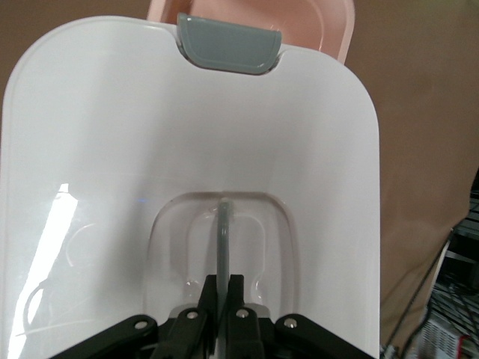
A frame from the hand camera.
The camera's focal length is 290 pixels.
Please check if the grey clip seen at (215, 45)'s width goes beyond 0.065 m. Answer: no
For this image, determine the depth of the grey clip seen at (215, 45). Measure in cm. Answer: It's roughly 18.5 cm from the lens.
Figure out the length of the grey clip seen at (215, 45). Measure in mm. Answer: 63 mm end to end.
